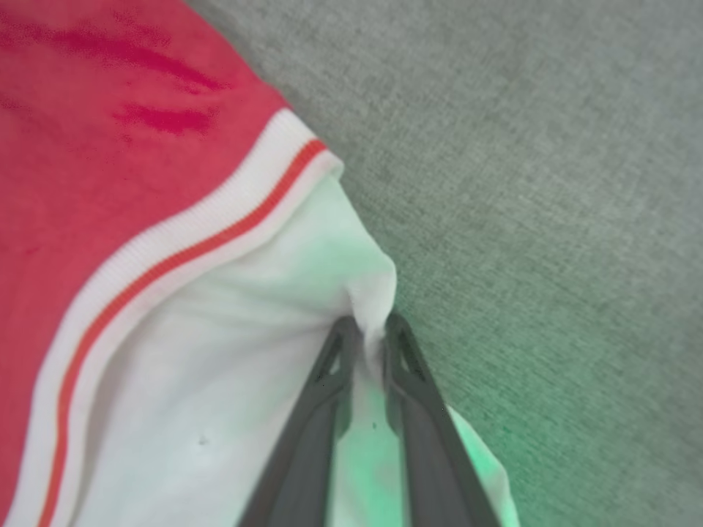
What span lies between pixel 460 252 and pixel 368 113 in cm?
4.2

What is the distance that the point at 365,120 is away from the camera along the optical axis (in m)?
0.09

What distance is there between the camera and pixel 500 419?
96mm

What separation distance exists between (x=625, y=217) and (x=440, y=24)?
2.73 inches

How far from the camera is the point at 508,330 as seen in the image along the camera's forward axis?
0.09 m

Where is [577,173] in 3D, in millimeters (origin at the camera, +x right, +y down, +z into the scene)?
(59, -23, 92)

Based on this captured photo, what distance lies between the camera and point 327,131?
9.0cm

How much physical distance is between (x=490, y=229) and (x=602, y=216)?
3.1 centimetres

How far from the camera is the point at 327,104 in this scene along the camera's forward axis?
8.9cm

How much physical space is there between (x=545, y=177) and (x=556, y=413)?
6.4 cm

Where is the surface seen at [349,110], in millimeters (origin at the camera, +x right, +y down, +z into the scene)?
(-1, -38, 89)

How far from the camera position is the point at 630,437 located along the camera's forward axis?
0.323ft

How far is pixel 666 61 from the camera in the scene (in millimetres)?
92

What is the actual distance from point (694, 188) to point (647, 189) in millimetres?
15

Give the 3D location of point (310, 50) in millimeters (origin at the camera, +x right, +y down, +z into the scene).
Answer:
(-10, -53, 88)

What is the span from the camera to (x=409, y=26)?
0.09m

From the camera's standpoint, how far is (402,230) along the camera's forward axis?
3.60 inches
